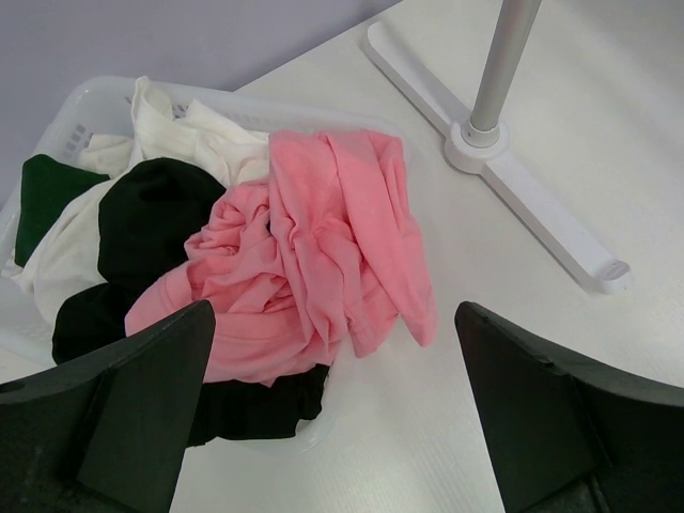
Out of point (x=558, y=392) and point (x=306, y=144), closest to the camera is point (x=558, y=392).
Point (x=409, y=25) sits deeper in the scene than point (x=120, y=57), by 7.5 cm.
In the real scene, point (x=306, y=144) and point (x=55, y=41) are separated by 28.0 cm, point to point.
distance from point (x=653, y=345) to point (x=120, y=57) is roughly 55.7 cm
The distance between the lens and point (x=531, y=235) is 38.9 cm.
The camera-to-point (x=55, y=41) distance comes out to 37.1 cm.
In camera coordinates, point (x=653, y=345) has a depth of 34.4 cm.
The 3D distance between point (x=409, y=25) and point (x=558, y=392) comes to 50.4 cm.
